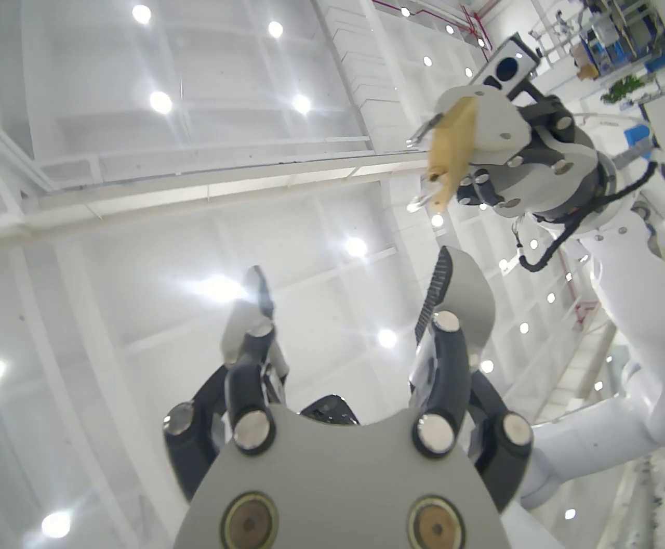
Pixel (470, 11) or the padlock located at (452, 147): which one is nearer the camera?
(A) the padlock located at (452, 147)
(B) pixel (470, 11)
A
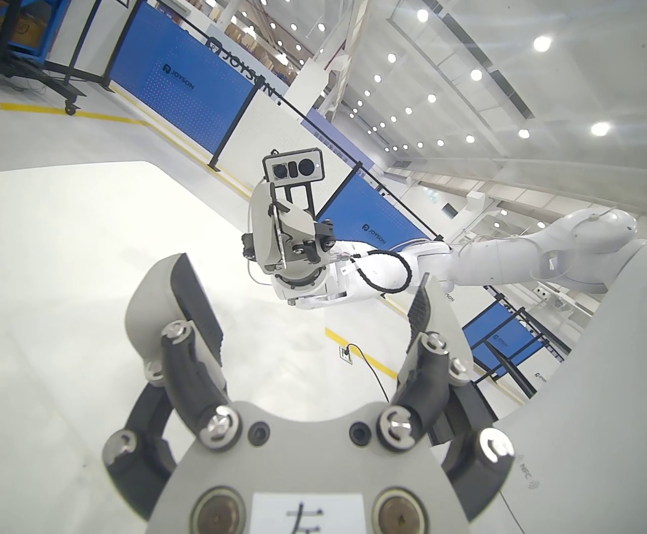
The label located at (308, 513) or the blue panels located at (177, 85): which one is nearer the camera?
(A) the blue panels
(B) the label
B
